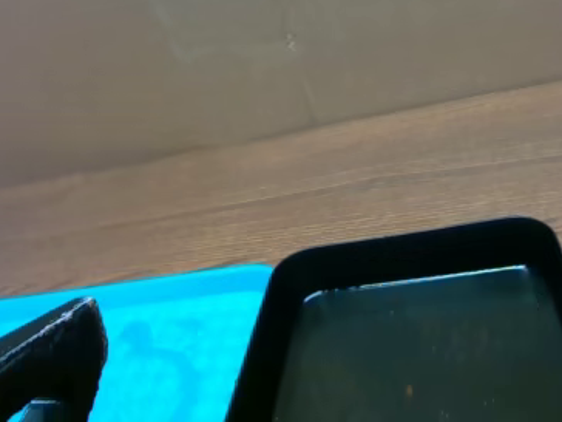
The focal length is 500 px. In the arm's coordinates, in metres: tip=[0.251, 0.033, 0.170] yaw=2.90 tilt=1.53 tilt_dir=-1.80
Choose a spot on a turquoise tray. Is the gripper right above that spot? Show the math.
Turquoise tray: at (179, 319)
Going straight down, the gripper lands: below the picture
Gap right in the picture ≈ -0.182 m
Gap up in the picture ≈ 0.214 m
Picture right, in the arm's axes = (cos(yaw), sin(yaw)) = (cos(2.90), sin(2.90)) = (-0.971, 0.239)
Picture up, in the arm's axes = (-sin(yaw), cos(yaw)) = (-0.239, -0.971)
Move = gap right × picture right + gap up × picture up = -0.182 × (-0.971, 0.239) + 0.214 × (-0.239, -0.971) = (0.126, -0.251) m
New position = tip + move = (0.251, 0.033) + (0.126, -0.251) = (0.377, -0.218) m
Distance to move = √(0.126² + (-0.251)²) = 0.281 m
Lined up (within 0.02 m)? 0.281 ≥ 0.02, so no
